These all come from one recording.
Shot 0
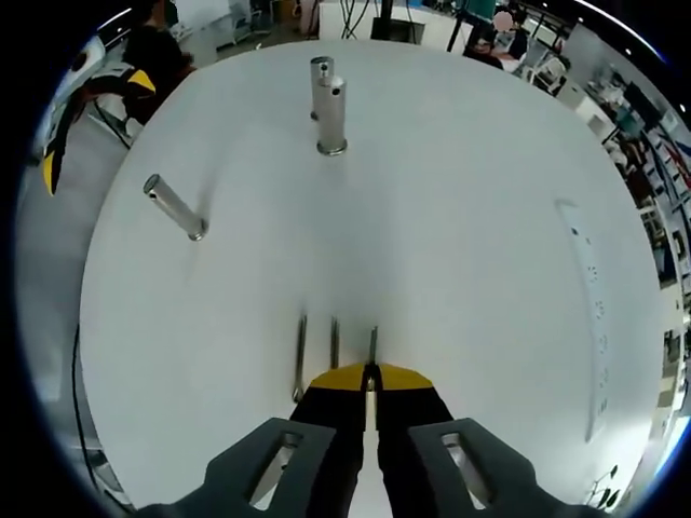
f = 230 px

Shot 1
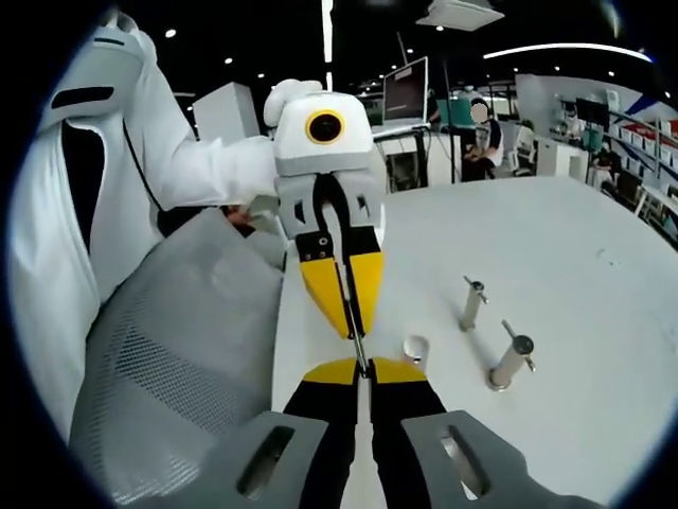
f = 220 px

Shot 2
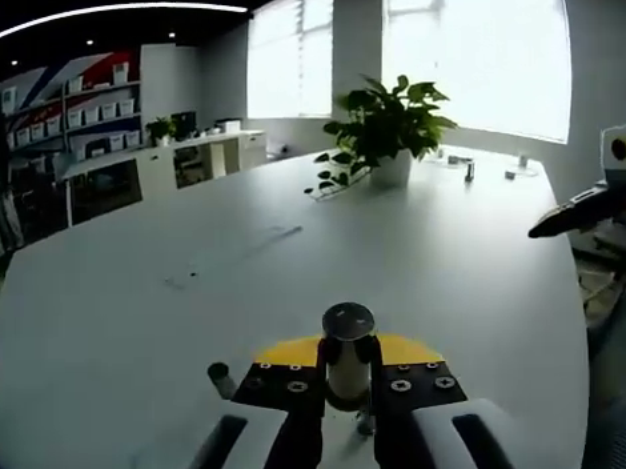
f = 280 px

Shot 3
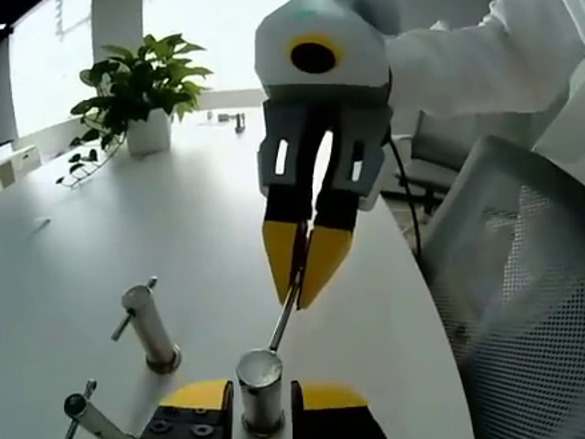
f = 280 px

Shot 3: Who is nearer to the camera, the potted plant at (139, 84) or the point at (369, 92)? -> the point at (369, 92)
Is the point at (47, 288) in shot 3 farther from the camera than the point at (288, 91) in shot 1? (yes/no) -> yes
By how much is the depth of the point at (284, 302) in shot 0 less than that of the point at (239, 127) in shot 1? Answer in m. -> 3.433 meters
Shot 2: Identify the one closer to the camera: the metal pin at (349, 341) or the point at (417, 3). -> the metal pin at (349, 341)
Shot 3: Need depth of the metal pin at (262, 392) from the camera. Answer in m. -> 0.102 meters
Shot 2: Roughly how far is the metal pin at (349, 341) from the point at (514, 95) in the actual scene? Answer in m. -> 2.462 meters
